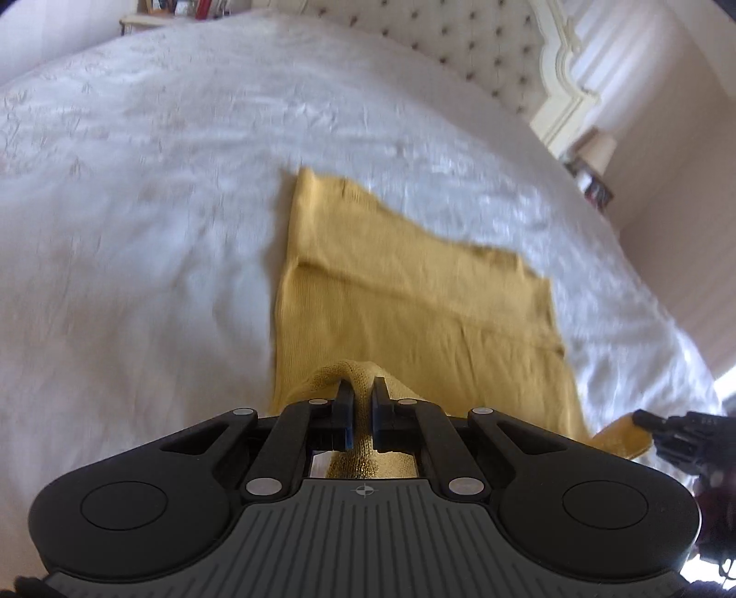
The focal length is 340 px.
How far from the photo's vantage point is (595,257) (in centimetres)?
76.8

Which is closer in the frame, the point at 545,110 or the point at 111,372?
the point at 111,372

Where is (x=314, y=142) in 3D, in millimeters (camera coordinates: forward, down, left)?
(461, -244, 77)

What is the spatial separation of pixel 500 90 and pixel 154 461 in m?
1.804

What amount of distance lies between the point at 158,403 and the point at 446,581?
0.666 feet

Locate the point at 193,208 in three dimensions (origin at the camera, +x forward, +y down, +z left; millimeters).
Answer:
(284, -93, 164)

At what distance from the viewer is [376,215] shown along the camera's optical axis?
410 mm

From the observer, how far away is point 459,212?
0.523m

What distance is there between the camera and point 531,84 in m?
1.261

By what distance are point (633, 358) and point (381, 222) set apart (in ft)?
1.786

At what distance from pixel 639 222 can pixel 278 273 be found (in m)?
2.287

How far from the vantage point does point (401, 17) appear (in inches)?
43.57

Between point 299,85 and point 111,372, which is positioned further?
point 299,85

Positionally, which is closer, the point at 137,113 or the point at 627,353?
the point at 137,113

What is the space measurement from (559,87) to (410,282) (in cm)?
167.2

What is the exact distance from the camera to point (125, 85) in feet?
1.144

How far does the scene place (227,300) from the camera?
252 mm

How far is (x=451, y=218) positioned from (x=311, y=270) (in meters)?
0.277

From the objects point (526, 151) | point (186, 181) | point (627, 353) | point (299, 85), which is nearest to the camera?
point (186, 181)

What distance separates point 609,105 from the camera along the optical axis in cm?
123.8

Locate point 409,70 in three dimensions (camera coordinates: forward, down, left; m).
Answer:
(1.046, -0.886, -0.164)

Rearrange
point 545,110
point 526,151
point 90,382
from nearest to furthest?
point 90,382
point 526,151
point 545,110

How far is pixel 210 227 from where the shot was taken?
28.1 cm
